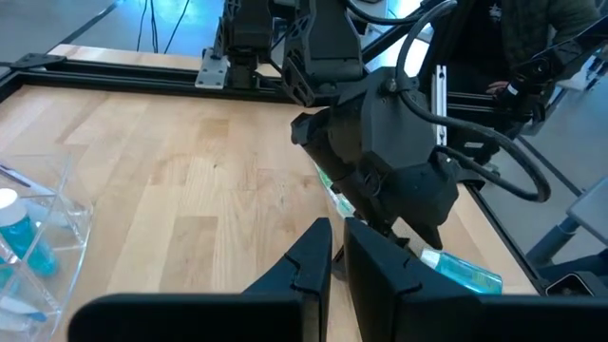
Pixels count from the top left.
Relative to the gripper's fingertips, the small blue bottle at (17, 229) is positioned 23.8cm left, 6.7cm down and 11.3cm forward.
